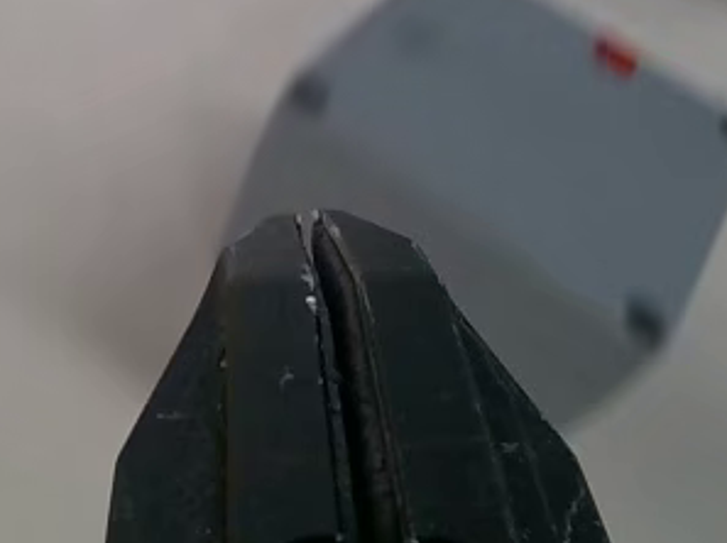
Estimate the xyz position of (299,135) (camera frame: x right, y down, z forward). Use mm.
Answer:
(-11, -24, 166)

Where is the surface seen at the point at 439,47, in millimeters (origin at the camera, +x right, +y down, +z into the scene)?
(14, -42, 183)

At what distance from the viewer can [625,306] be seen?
0.528 ft

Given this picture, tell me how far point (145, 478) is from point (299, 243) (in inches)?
1.08

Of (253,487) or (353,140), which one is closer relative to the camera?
(253,487)

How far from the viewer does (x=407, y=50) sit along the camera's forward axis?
17.9 centimetres

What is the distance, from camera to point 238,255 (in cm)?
8.1

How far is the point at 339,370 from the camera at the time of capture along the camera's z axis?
2.86 inches

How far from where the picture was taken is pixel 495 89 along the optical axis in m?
0.183

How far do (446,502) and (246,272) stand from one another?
0.026 m

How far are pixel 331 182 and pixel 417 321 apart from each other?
0.323 feet

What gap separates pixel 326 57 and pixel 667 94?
0.228ft

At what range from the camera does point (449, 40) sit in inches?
7.31

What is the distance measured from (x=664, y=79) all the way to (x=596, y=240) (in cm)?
4.9

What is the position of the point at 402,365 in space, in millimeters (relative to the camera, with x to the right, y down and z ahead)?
(2, 6, 69)

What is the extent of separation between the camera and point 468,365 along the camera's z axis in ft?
0.232

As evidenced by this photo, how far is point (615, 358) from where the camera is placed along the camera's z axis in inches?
6.46

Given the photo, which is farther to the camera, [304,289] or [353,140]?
[353,140]

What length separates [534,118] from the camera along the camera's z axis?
181 mm
